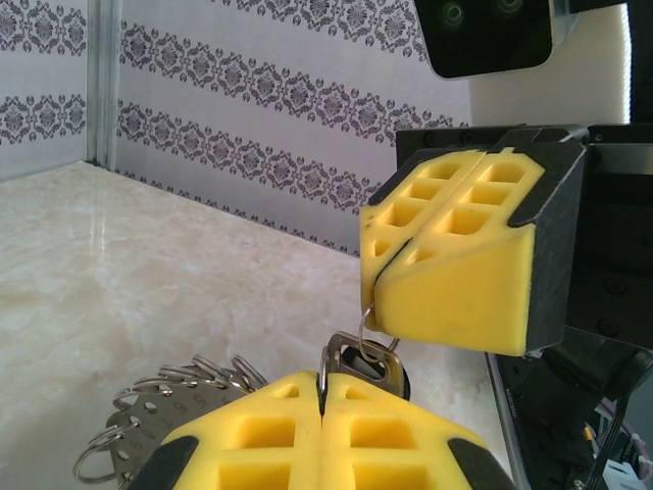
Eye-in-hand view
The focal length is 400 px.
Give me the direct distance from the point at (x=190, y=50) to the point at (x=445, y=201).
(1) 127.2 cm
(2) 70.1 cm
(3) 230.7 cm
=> (2)
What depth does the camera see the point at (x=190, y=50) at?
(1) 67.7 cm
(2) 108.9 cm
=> (1)
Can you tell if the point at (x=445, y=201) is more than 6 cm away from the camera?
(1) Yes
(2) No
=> (1)
